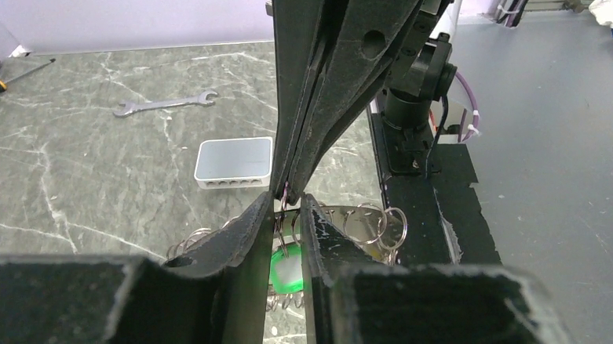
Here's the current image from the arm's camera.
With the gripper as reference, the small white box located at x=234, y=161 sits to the left.
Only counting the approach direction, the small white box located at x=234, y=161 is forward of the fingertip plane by 21 cm.
